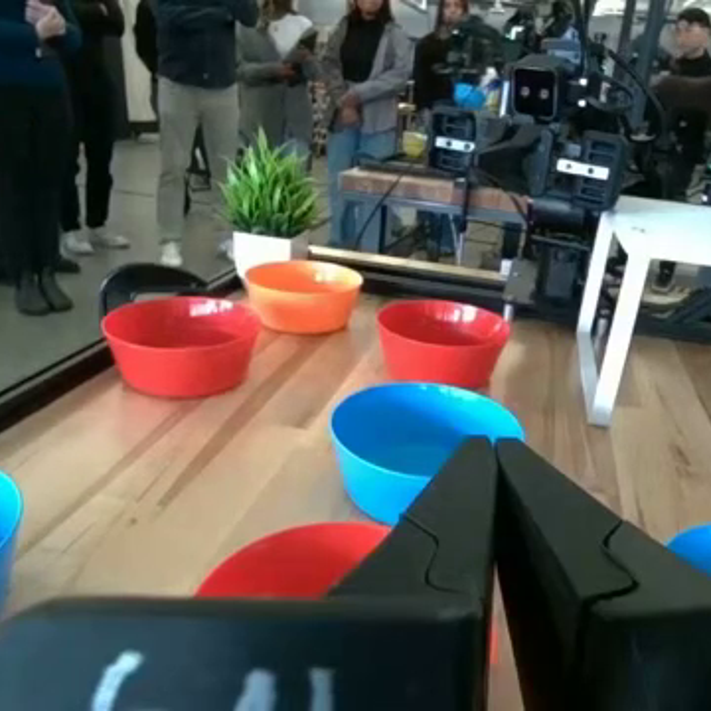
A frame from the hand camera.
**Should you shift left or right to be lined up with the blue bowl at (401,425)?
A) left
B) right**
A)

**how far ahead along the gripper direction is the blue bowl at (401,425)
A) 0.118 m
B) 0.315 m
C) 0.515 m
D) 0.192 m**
B)

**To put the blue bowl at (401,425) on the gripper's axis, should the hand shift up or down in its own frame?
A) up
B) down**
B)

